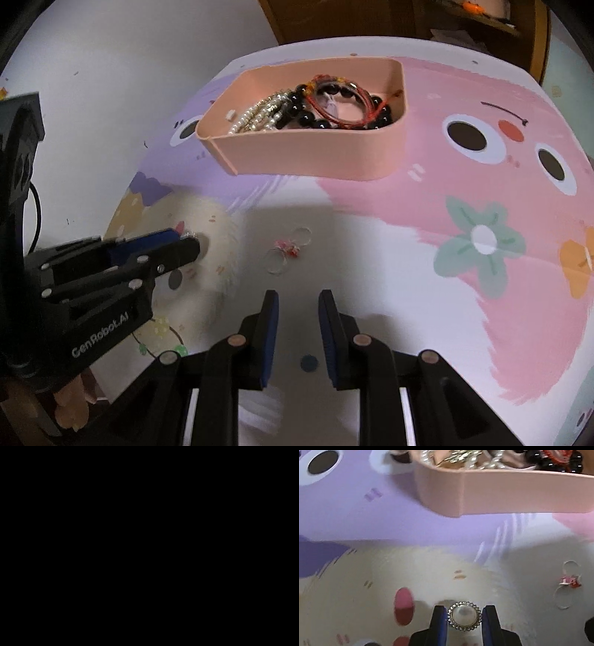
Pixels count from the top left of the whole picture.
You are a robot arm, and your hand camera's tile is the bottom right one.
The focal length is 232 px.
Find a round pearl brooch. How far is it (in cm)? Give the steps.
Location: (464, 616)
Edge pixels: (464, 601), (464, 631)
Apparent size = 631 - 601 = 30 px
Actual size ~ 1.8 cm
Depth = focal length * actual size / apparent size = 232 * 1.8 / 30 = 13.9 cm
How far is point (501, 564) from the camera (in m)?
0.162
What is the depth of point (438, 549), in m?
0.165
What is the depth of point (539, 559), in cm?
16.4
